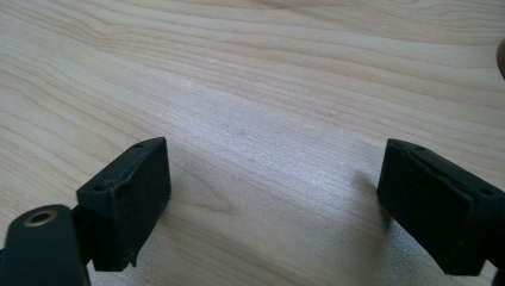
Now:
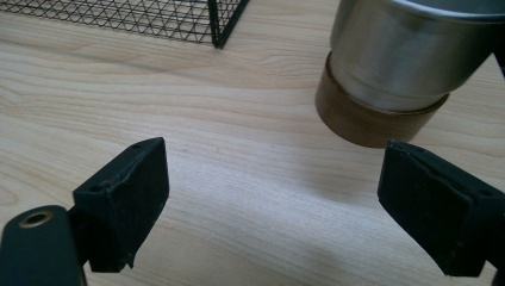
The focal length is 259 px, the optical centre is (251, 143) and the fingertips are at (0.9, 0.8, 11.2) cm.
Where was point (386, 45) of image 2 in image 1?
out of view
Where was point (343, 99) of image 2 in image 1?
out of view
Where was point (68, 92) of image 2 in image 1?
[166, 25]
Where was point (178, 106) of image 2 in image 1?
[310, 55]
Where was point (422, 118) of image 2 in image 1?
out of view
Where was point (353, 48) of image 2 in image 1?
out of view
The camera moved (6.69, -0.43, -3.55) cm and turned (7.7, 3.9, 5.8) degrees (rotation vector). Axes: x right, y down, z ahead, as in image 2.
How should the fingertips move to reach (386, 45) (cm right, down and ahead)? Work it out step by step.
Match in image 1: out of view, so can't triangulate
Estimated depth ≈ 10.6 cm
Right of the camera = (x - centre x) × depth / focal length = (386 - 251) × 10.6 / 259 = 5.5 cm
Down from the camera = (y - centre y) × depth / focal length = (45 - 143) × 10.6 / 259 = -4.0 cm
Offset = (right, down, depth) - fingertips = (5.5, -4.0, 10.6) - (0.9, 0.8, 11.2) = (4.6, -4.8, -0.6) cm
Between the fingers? no
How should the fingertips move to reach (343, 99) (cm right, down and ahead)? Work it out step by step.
Match in image 1: out of view, so can't triangulate
Estimated depth ≈ 14.2 cm
Right of the camera = (x - centre x) × depth / focal length = (343 - 251) × 14.2 / 259 = 5.0 cm
Down from the camera = (y - centre y) × depth / focal length = (99 - 143) × 14.2 / 259 = -2.4 cm
Offset = (right, down, depth) - fingertips = (5.0, -2.4, 14.2) - (0.9, 0.8, 11.2) = (4.1, -3.2, 3.0) cm
Between the fingers? no
